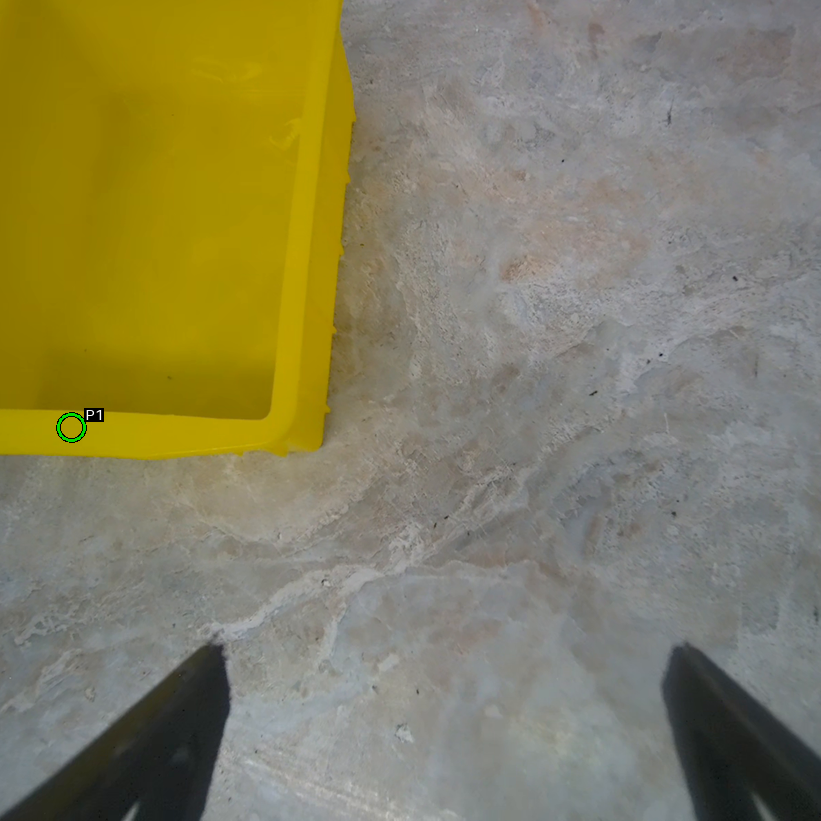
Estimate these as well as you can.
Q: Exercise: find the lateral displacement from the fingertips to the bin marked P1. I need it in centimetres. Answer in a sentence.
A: Centering the tool tip on the bin marked P1 calls for a sideways translation of 14.7 cm left.
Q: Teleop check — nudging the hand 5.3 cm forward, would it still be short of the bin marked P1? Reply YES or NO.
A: YES
